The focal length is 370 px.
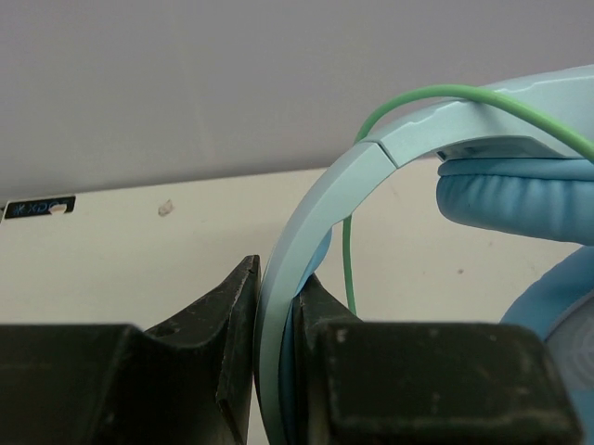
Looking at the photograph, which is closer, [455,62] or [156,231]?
[455,62]

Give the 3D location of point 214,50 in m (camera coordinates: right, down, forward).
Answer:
(-0.090, -0.211, 0.435)

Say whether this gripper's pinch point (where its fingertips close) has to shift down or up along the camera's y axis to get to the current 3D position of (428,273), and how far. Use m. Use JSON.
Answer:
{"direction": "down", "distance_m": 0.053}

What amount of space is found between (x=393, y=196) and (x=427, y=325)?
0.599 metres

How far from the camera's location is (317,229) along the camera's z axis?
0.102m

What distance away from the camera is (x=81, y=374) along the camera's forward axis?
1.23 inches

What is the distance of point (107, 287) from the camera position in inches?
20.84

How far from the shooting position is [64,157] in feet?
1.807

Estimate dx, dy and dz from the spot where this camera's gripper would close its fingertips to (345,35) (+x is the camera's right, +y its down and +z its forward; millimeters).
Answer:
(73, -248, 290)

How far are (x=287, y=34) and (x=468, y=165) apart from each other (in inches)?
14.84

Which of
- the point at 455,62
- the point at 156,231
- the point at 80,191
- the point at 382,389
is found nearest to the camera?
the point at 382,389

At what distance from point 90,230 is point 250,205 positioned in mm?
257

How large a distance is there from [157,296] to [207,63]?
0.324 m

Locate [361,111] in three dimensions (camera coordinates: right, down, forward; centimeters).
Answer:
(10.8, -17.2, 54.8)

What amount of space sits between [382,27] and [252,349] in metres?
0.443

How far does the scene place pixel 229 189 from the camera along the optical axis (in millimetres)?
615

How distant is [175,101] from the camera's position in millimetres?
492

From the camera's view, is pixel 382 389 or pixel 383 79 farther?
pixel 383 79

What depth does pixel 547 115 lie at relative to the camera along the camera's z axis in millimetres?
98

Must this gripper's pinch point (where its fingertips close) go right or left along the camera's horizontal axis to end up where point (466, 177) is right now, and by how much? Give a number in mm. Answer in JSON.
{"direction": "right", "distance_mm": 64}

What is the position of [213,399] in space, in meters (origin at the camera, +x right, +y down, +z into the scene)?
(-0.013, 0.030, 0.062)

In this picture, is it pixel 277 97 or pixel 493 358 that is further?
pixel 277 97

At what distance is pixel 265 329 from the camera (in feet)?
0.343

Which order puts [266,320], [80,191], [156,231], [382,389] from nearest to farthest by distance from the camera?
[382,389]
[266,320]
[156,231]
[80,191]

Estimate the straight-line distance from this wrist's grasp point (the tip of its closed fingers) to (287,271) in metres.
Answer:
0.047

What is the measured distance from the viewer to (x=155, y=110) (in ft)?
1.644

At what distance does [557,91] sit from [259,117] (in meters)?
0.469
